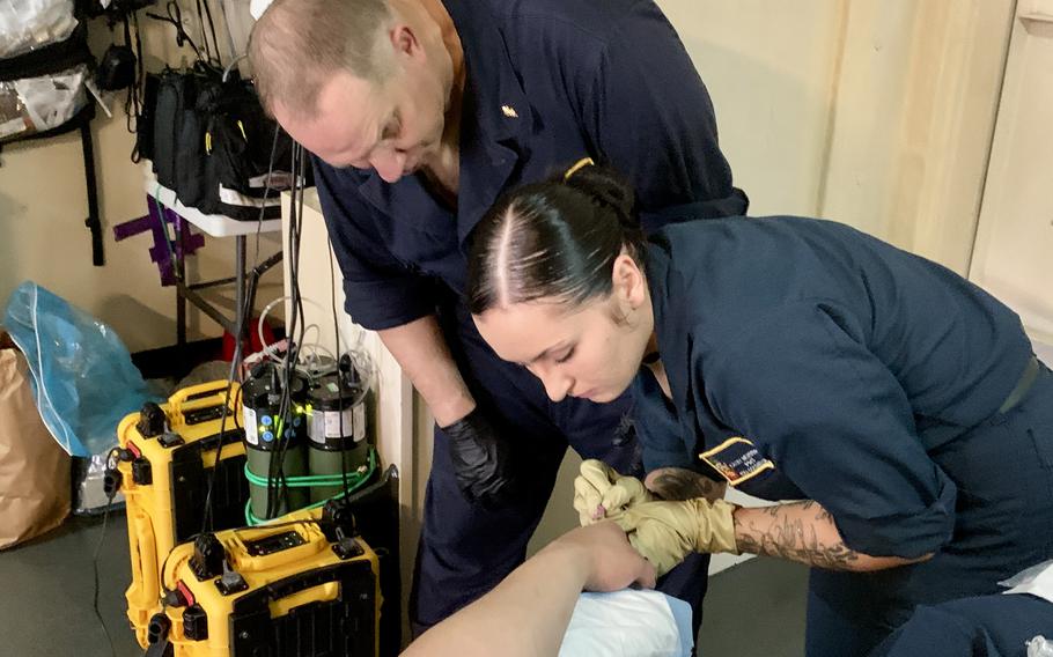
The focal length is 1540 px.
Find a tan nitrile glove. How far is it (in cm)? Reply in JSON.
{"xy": [679, 530], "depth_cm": 199.7}
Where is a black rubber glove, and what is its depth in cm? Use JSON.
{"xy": [481, 460], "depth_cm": 243.4}
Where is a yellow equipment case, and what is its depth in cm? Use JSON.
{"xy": [177, 482], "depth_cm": 275.0}
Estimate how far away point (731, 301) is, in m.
1.799
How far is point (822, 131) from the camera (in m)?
2.945
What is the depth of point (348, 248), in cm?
238.8
